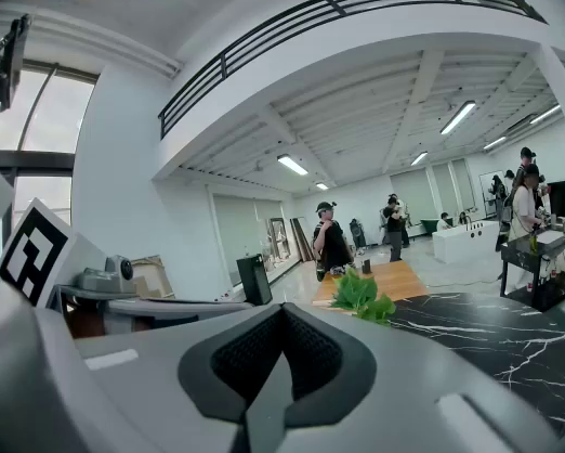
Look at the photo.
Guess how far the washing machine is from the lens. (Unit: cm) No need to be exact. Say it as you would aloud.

not found

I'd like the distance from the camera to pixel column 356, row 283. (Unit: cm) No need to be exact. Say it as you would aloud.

forty-four centimetres

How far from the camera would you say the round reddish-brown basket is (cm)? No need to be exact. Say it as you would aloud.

not in the image

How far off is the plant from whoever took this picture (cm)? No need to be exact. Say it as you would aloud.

forty-two centimetres

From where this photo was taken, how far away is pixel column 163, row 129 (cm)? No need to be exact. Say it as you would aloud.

two hundred seventeen centimetres

